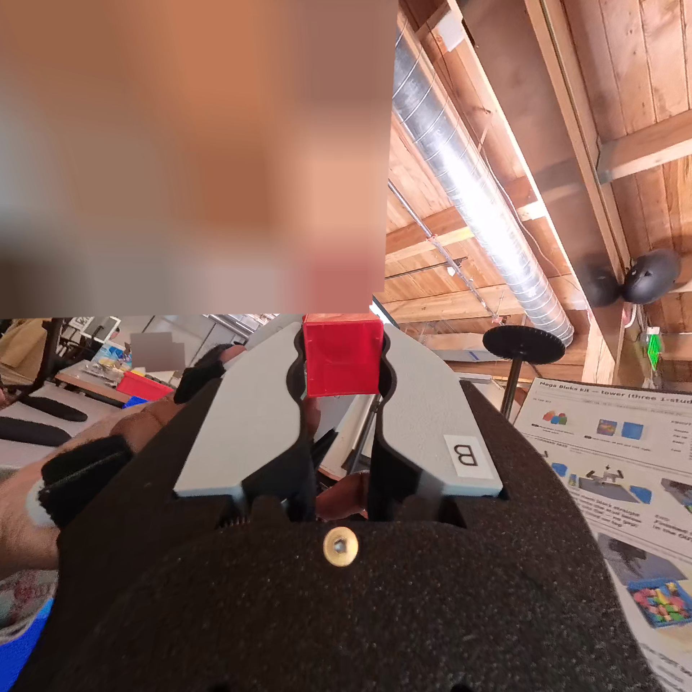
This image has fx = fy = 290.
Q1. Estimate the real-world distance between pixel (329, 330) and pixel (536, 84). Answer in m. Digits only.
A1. 1.89

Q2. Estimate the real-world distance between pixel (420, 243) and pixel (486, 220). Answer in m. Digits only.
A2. 1.06

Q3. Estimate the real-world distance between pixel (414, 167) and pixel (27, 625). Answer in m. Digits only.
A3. 3.15

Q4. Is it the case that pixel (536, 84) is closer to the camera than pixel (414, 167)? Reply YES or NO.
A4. YES

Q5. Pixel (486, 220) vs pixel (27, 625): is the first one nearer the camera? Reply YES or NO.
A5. NO

